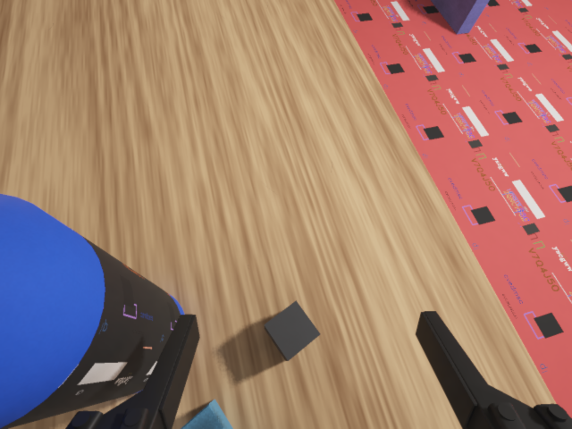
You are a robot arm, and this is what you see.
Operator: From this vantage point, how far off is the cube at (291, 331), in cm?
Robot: 19.3 cm.
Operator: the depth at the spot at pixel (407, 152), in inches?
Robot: 11.6 in.
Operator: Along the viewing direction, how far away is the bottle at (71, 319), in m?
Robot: 0.086 m.
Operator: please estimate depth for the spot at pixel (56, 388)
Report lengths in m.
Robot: 0.092 m.
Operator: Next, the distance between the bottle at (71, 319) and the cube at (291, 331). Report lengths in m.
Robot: 0.133 m.
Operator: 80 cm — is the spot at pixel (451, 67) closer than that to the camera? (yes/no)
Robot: No.
